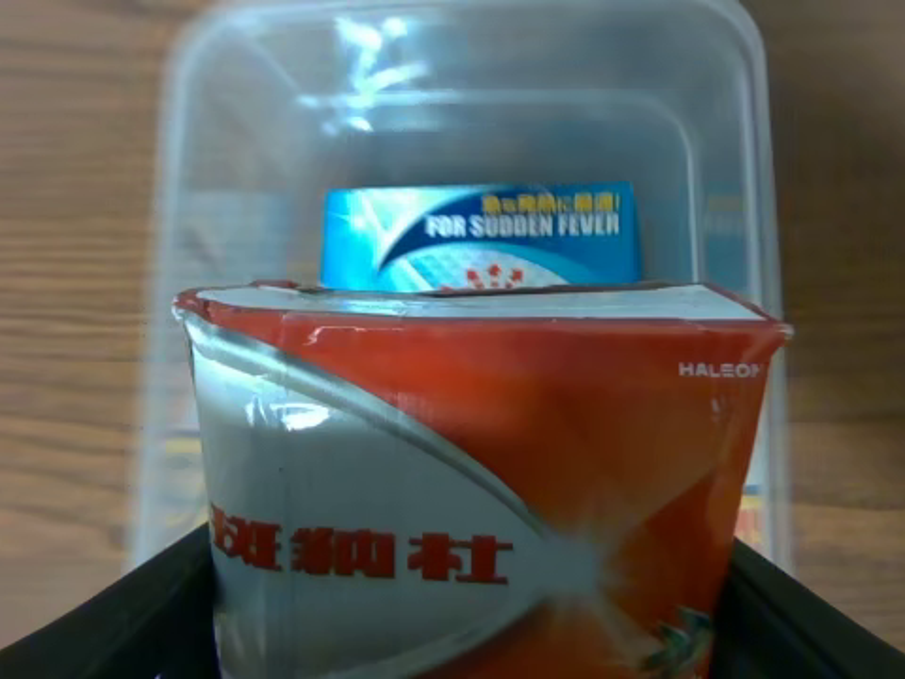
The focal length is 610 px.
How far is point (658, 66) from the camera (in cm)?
22.8
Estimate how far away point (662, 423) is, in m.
0.07
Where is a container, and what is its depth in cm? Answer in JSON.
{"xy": [351, 129], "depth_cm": 24.0}
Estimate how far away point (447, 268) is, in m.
0.20
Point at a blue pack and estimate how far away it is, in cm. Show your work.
Pixel: (487, 236)
Endpoints: (324, 241), (635, 234)
Apparent size = √((635 - 324)² + (241 - 234)²) = 311 px
Real size ≈ 10.2 cm
Distance = focal length · real size / apparent size = 610 · 10.2 / 311 = 20.0 cm
